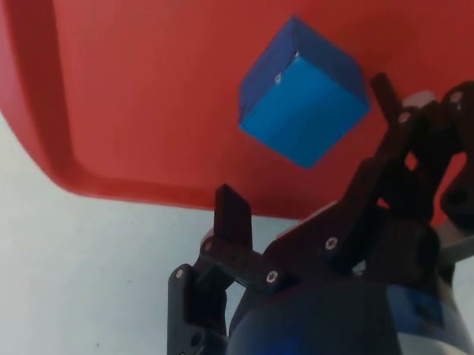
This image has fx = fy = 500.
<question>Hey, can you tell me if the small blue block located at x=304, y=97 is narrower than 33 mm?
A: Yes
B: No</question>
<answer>B: No</answer>
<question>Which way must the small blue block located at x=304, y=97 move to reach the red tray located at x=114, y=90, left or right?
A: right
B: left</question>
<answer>B: left</answer>
